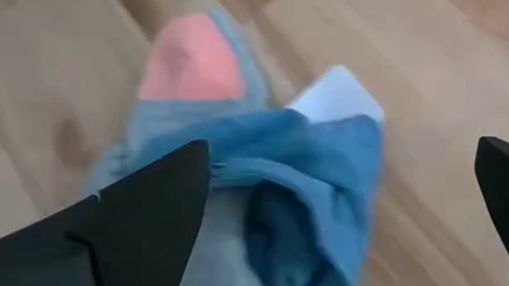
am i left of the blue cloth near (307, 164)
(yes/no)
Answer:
No.
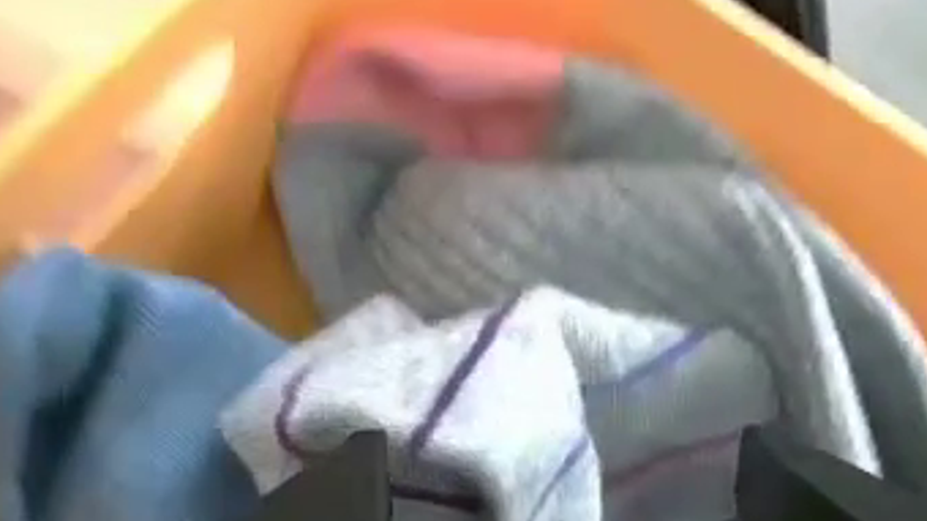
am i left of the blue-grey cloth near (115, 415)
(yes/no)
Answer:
No.
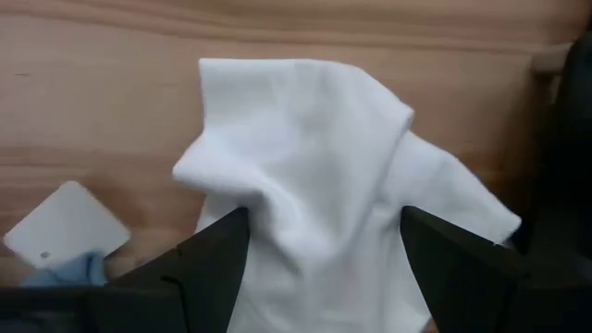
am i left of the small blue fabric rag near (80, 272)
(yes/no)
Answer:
No.
